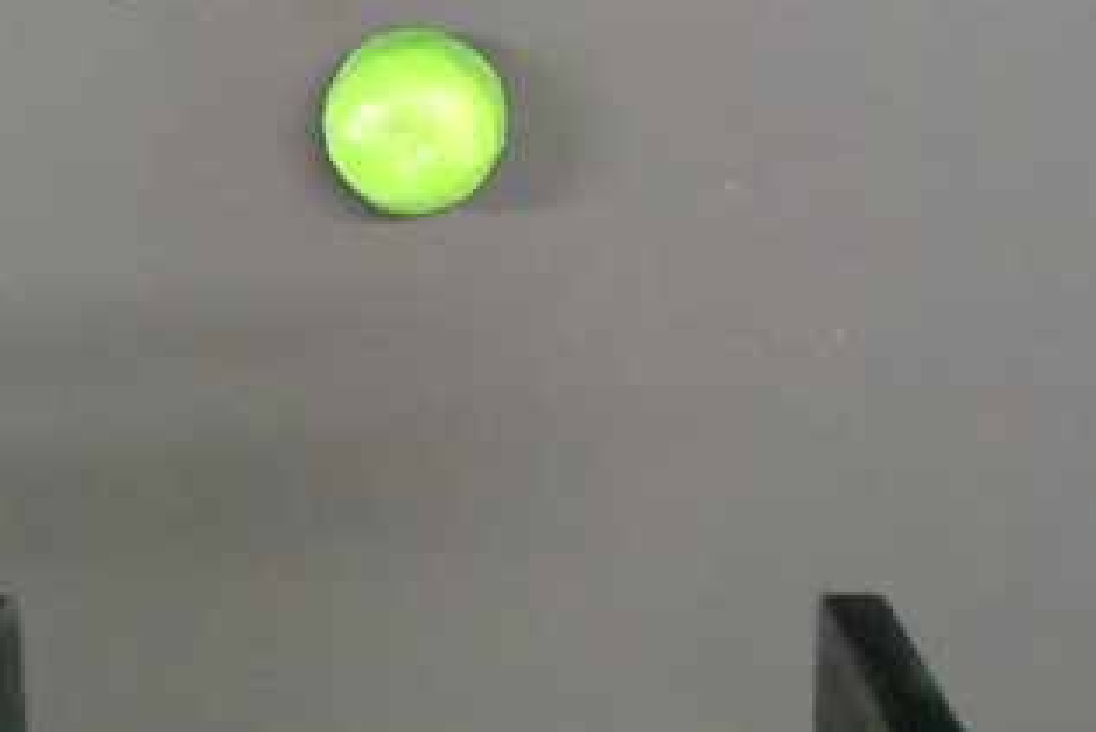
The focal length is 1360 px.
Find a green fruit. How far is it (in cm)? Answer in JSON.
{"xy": [414, 106], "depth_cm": 54.4}
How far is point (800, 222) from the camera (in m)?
0.624
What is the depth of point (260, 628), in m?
0.672
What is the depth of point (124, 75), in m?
0.618
